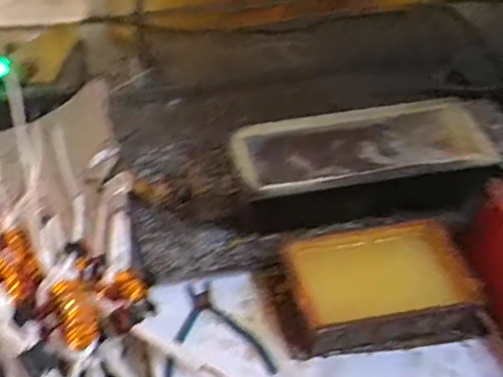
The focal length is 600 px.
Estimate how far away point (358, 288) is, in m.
0.68
